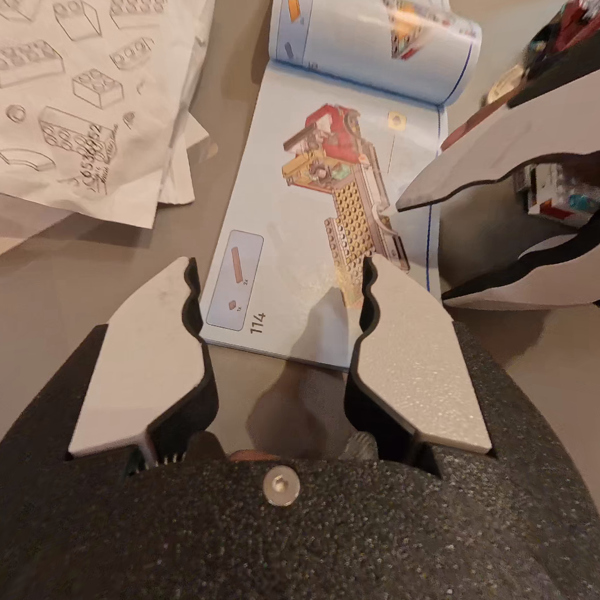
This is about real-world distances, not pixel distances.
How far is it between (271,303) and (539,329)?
16.1 centimetres

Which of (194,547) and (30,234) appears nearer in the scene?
(194,547)

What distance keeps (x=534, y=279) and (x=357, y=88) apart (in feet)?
0.520

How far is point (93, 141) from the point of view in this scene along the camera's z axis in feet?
0.422

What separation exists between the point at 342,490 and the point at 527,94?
0.144 meters

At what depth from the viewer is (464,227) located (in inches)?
7.84

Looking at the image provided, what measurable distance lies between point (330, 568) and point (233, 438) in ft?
0.368

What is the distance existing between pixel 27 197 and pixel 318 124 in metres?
0.161

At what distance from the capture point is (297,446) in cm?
15.1

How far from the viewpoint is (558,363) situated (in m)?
0.189

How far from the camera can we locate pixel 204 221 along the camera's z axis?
16.6 cm

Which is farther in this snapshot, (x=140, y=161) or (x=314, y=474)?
(x=140, y=161)

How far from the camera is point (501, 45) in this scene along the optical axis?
0.247m

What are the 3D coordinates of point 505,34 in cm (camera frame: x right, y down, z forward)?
(17.2, -22.5, 25.1)

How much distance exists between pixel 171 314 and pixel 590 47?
161 millimetres

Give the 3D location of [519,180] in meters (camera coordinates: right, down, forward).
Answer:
(0.149, -0.083, 0.213)

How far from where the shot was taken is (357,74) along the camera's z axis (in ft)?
0.611

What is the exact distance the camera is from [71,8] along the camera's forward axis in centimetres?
12.4

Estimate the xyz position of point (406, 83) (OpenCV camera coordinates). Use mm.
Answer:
(66, -137, 187)

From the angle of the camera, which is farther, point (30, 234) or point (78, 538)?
point (30, 234)

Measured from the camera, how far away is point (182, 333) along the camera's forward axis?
0.083m
